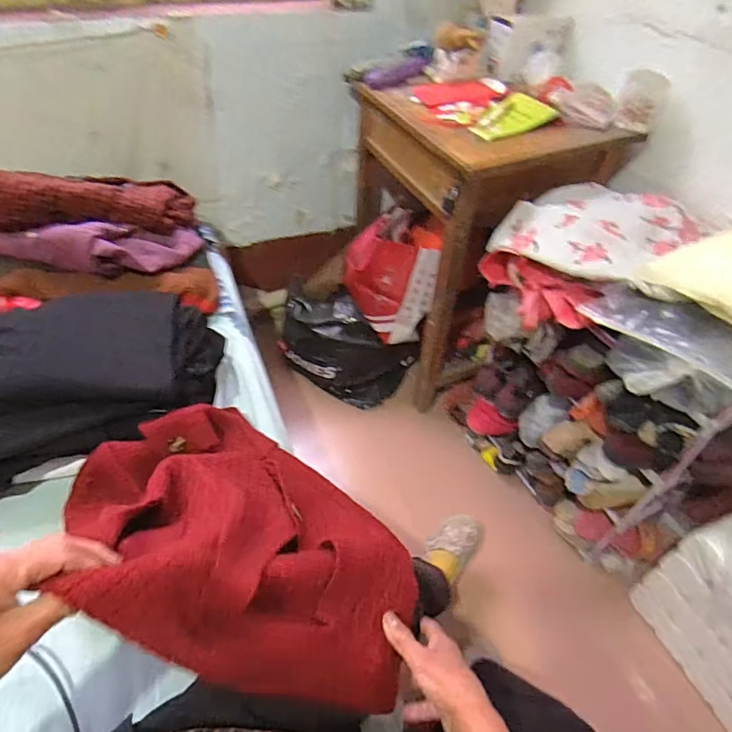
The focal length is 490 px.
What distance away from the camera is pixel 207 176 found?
134.0 cm

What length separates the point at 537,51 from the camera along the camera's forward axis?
3.615 feet

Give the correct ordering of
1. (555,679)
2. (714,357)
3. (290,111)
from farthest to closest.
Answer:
(290,111) > (555,679) > (714,357)

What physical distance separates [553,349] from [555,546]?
0.512 meters

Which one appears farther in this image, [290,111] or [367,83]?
[290,111]

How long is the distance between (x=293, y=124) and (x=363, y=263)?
46.1 centimetres

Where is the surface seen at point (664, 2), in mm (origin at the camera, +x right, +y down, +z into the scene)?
(579, -705, 944)

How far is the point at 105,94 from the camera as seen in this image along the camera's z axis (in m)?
1.167

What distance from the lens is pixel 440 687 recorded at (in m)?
0.467

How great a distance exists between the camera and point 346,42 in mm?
1246

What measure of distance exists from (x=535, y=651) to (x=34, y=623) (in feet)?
3.710

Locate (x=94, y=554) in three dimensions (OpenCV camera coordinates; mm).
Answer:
(-206, 143, 369)

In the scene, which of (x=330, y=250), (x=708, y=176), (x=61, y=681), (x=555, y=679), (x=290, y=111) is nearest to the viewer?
(x=61, y=681)

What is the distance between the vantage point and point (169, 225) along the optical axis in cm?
98.8

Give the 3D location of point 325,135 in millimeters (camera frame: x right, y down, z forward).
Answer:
(-116, -668, 1408)

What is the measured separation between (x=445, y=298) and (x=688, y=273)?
537 mm

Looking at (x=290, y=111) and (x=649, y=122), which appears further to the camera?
(x=290, y=111)

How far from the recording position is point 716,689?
3.152ft

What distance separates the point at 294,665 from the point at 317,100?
133.2cm

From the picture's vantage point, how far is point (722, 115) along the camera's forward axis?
91.8 centimetres

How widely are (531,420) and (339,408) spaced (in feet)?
1.870

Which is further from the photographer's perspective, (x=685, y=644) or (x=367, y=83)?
(x=367, y=83)

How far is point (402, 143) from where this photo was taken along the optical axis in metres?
1.123
